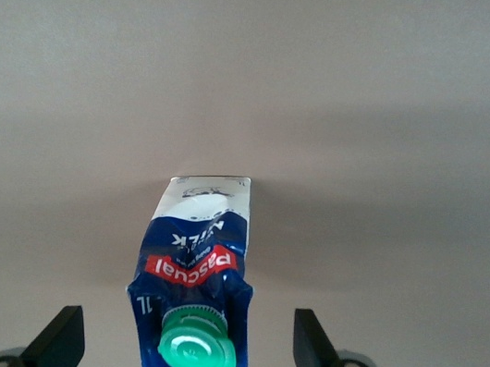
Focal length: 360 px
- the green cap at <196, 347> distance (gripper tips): 0.6 inches
